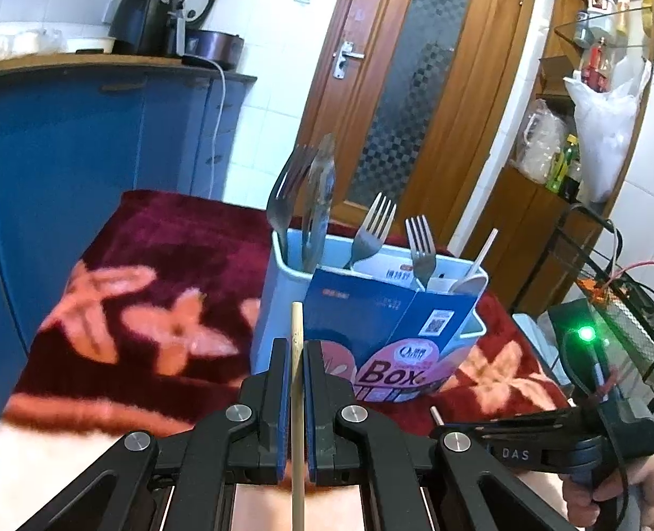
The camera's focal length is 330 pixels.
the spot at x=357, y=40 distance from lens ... 46 inches
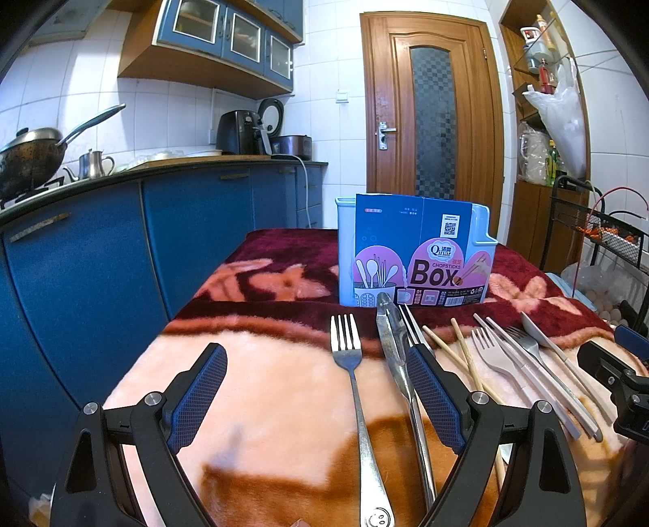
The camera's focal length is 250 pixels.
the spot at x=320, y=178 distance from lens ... 60 inches
